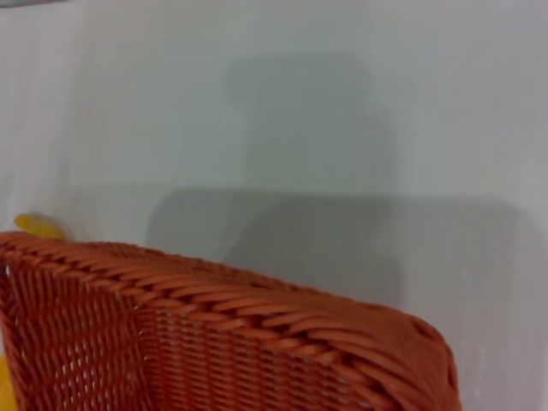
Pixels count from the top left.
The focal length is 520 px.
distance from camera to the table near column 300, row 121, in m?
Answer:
0.388 m
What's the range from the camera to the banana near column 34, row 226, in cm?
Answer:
47.8 cm
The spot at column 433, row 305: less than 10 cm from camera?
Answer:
No
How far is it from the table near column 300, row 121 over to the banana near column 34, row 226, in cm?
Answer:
26.9 cm
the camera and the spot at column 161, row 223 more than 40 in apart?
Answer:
No
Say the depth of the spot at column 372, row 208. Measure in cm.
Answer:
35.6 cm
